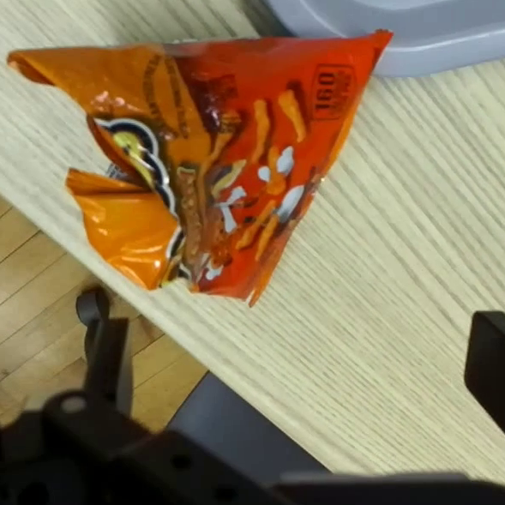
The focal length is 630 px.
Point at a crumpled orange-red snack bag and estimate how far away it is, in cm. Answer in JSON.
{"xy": [229, 165], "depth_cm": 18.5}
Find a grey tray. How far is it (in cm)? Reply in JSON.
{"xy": [434, 57], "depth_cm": 21.5}
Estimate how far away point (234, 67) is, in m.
0.182
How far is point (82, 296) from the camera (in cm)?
111.9
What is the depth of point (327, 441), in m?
0.319
